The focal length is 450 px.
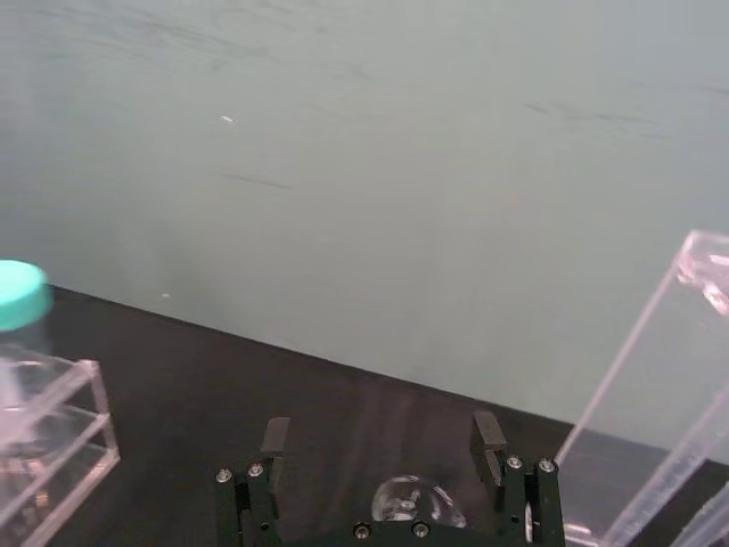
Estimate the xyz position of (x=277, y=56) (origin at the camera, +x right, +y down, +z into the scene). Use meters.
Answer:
(-0.112, -0.287, 0.585)

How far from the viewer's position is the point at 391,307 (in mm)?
758

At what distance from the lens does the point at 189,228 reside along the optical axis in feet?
2.487

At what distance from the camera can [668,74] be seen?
49.5cm

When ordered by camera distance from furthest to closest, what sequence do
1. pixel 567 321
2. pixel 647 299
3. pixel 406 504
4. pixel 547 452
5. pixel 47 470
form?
pixel 567 321, pixel 647 299, pixel 547 452, pixel 406 504, pixel 47 470

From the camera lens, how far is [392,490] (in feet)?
0.858

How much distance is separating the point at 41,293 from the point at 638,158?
24.19 inches

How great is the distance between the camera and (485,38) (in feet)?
1.705

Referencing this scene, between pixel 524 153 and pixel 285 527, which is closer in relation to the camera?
pixel 285 527

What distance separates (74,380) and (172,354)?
121 millimetres

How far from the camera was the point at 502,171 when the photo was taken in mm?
596

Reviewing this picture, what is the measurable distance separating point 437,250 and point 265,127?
1.014 ft

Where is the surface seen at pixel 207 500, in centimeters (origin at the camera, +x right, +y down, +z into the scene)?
(-8.3, 12.2, 24.0)

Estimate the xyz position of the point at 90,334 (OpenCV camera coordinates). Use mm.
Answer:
(-202, 44, 331)

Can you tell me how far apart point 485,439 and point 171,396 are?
22.4 centimetres

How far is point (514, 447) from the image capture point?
0.295m

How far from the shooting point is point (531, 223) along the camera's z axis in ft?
2.051

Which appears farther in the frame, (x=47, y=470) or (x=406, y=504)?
(x=406, y=504)

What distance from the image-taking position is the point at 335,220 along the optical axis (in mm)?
692

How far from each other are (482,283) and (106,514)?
22.67 inches

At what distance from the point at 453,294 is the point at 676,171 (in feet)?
1.097

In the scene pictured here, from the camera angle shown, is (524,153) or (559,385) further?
(559,385)

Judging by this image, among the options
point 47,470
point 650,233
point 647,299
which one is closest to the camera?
point 47,470
